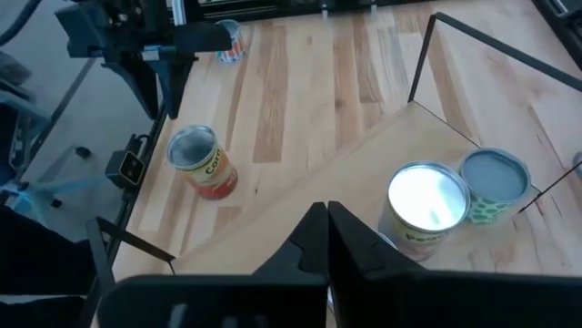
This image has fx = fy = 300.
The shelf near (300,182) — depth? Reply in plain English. The z-distance from the camera to the shelf near (300,182) is 40 cm.
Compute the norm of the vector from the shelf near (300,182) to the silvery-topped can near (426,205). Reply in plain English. The actual distance between the shelf near (300,182) and the silvery-topped can near (426,205) is close to 18 cm.
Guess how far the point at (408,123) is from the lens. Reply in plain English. The point at (408,123) sits 42 cm from the camera.
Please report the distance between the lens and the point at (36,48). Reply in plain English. The distance between the camera and the point at (36,48) comes out to 253 cm.
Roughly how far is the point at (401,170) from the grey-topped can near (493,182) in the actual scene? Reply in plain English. The estimated distance from the grey-topped can near (493,182) to the point at (401,170) is 11 cm.
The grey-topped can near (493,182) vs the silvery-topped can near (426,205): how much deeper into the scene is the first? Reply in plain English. The grey-topped can near (493,182) sits deeper in the scene than the silvery-topped can near (426,205), by 5 cm.
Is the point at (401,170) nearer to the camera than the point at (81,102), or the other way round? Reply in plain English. In this photo, of the point at (81,102) and the point at (401,170), the one closer to the camera is the point at (401,170).
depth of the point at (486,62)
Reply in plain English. The depth of the point at (486,62) is 53 cm.
